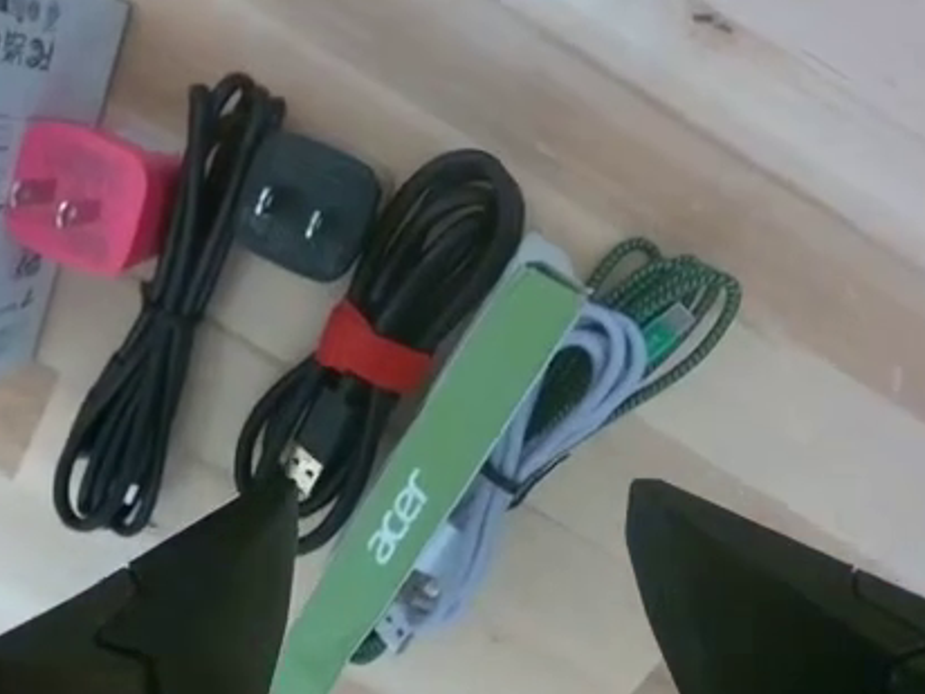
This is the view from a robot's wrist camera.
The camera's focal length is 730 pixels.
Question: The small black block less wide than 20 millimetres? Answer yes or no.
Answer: no

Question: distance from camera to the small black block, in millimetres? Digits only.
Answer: 182

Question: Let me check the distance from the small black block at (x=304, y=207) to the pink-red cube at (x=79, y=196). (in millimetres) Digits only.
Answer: 58

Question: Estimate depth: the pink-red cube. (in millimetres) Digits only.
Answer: 186

